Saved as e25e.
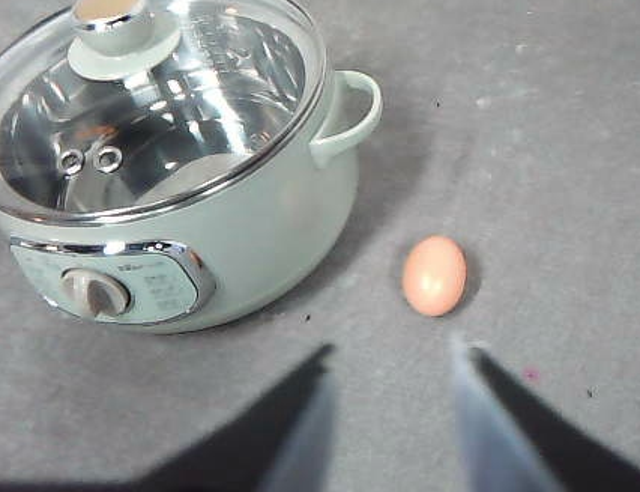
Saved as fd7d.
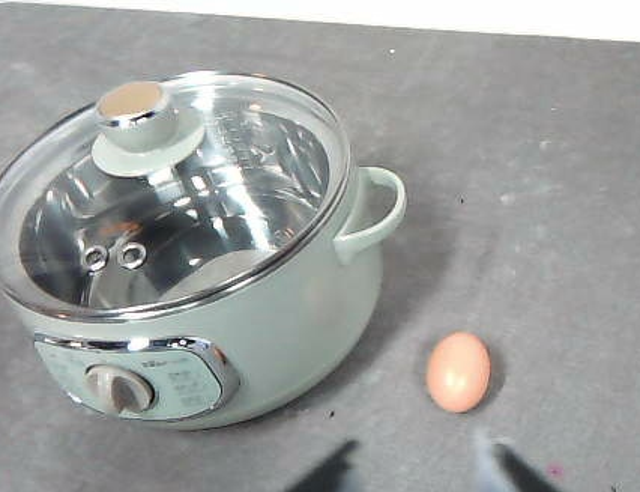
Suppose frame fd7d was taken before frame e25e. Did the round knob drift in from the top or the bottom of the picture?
the bottom
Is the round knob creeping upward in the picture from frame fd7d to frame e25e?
yes
